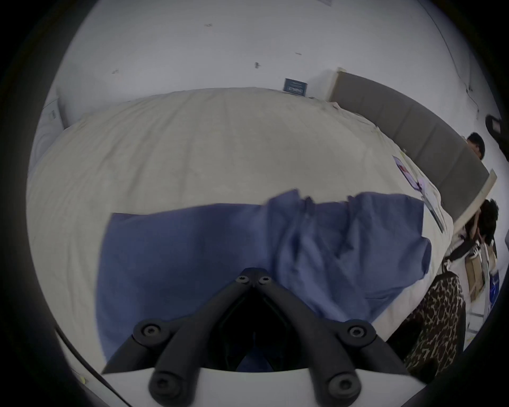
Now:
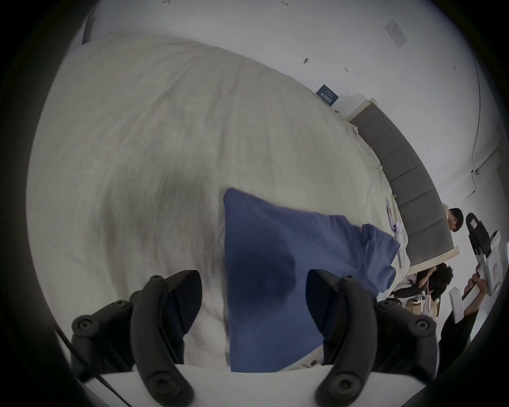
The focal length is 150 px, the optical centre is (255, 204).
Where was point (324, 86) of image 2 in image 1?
[286, 80]
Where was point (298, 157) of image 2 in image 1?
[229, 154]
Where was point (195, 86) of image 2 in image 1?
[131, 138]
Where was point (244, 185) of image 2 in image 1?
[148, 205]
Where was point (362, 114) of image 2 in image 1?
[337, 87]
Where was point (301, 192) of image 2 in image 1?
[226, 189]
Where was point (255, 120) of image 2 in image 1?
[179, 141]
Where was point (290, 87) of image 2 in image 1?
[245, 95]
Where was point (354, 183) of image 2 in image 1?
[337, 154]
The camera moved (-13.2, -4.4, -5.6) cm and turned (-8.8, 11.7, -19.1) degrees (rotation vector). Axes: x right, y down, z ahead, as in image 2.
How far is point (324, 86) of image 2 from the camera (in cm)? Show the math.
Same point in image 1: (286, 80)
Lens distortion: too large to triangulate
Estimated depth ≈ 78.8 cm
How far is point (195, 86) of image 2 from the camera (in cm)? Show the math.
Same point in image 1: (131, 138)
Lens distortion: too large to triangulate
Estimated depth ≈ 20.4 cm
